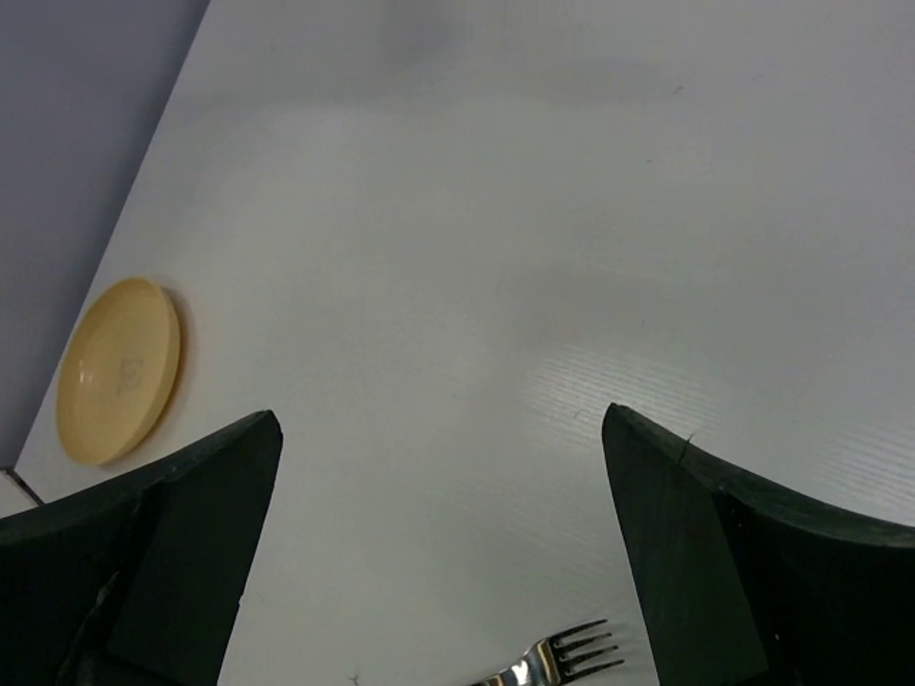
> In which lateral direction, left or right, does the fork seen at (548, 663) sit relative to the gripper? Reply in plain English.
Relative to the gripper, the fork seen at (548, 663) is on the right.
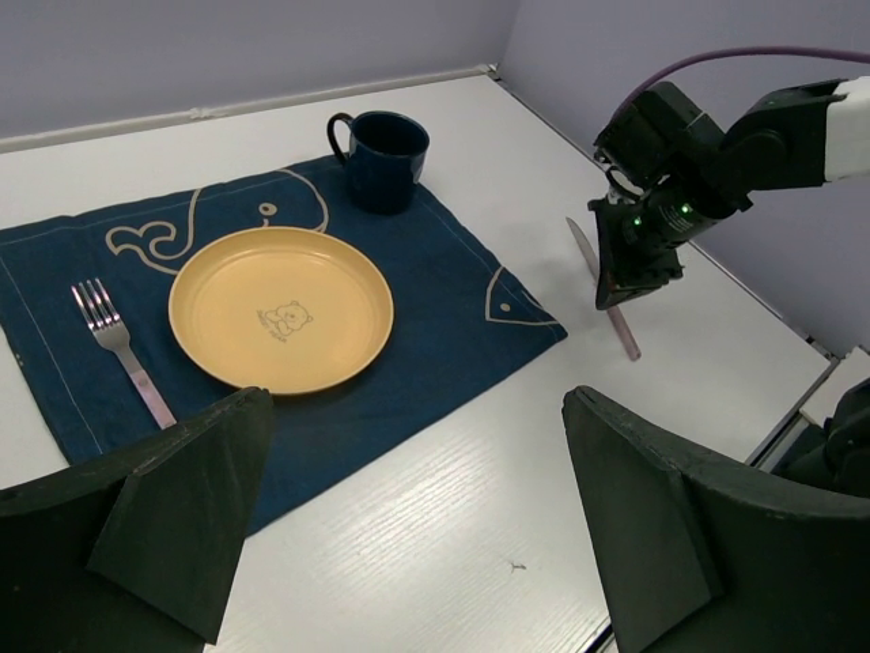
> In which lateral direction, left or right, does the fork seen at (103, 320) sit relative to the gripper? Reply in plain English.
Relative to the gripper, the fork seen at (103, 320) is on the left.
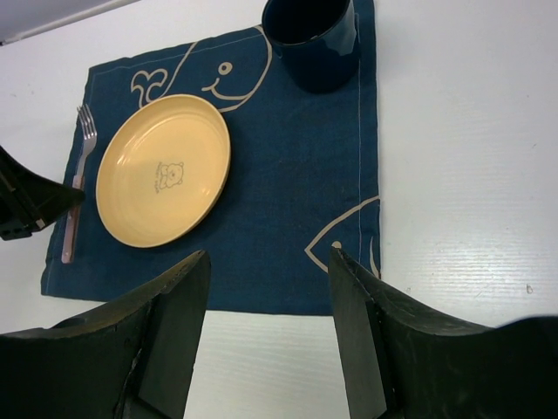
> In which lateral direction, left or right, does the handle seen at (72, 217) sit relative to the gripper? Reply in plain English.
Relative to the gripper, the handle seen at (72, 217) is on the left.
